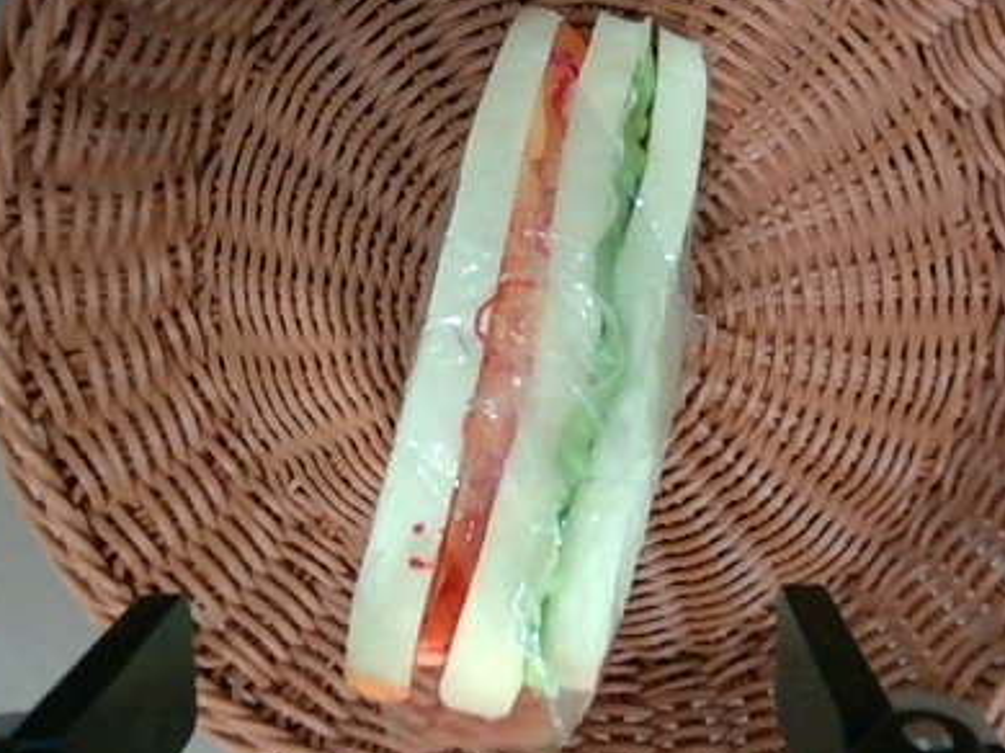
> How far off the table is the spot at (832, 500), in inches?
0.6 inches
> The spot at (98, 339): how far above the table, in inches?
1.4 inches
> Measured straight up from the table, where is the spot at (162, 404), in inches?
1.0 inches
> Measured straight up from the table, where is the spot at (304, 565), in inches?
0.8 inches
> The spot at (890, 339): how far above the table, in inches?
0.7 inches
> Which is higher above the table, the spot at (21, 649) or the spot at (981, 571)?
the spot at (981, 571)
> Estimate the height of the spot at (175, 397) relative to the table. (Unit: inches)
0.9 inches
